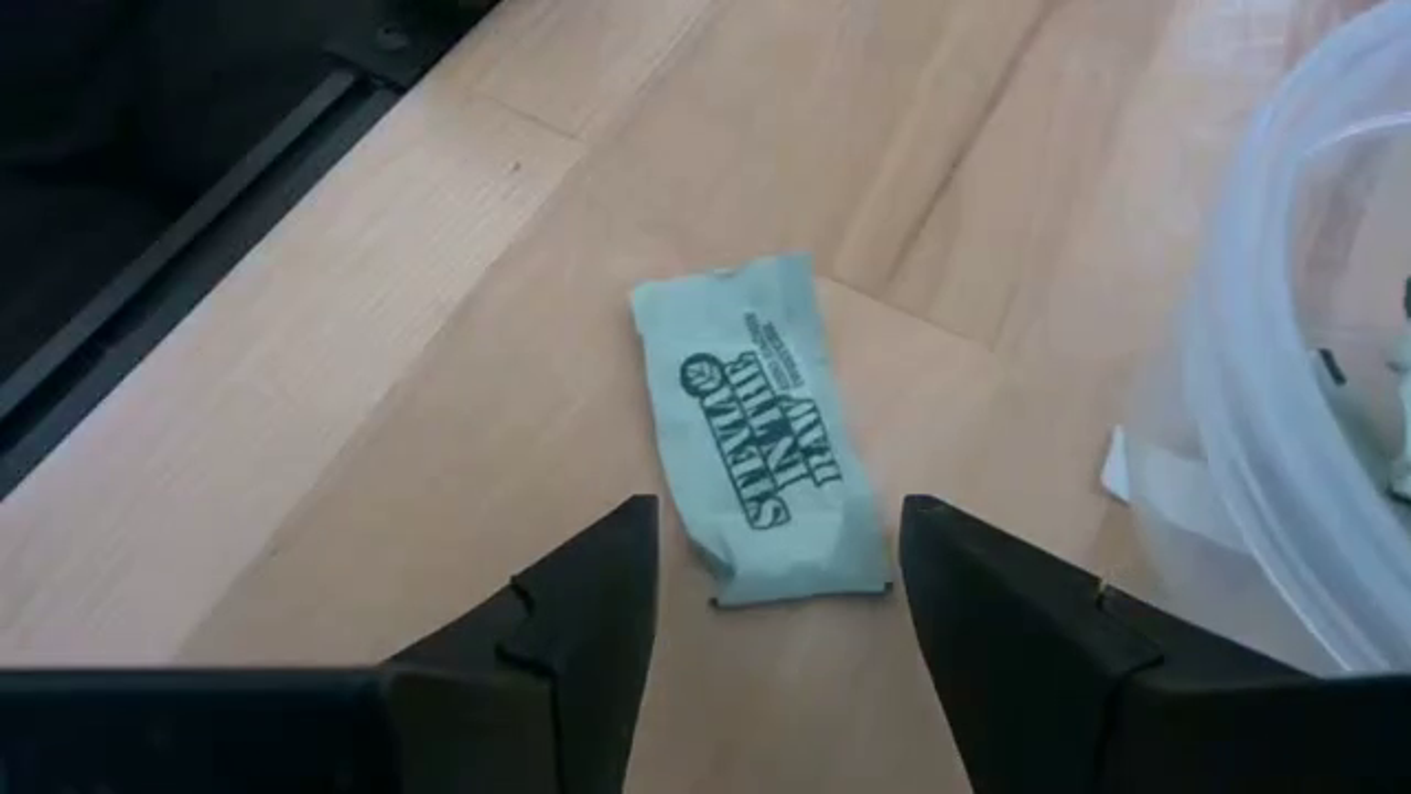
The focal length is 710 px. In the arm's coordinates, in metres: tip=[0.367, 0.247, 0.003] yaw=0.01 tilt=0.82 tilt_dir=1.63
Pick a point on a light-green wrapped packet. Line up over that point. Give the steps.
Light-green wrapped packet: pixel (752, 431)
Going straight down, the gripper lands at: (778, 529)
Offset right in the picture ≈ -0.003 m
Offset up in the picture ≈ 0.017 m
Picture right, in the arm's axes = (cos(yaw), sin(yaw)) = (cos(0.01), sin(0.01)) = (1.000, 0.010)
Picture up, in the arm's axes = (-sin(yaw), cos(yaw)) = (-0.010, 1.000)
Move = offset right × picture right + offset up × picture up = -0.003 × (1.000, 0.010) + 0.017 × (-0.010, 1.000) = (-0.003, 0.017) m
Target = tip + move = (0.367, 0.247) + (-0.003, 0.017) = (0.364, 0.264) m
Length of the move = √((-0.003)² + 0.017²) = 0.017 m
Lined up before moving (within 0.02 m)? 0.017 < 0.02, so yes
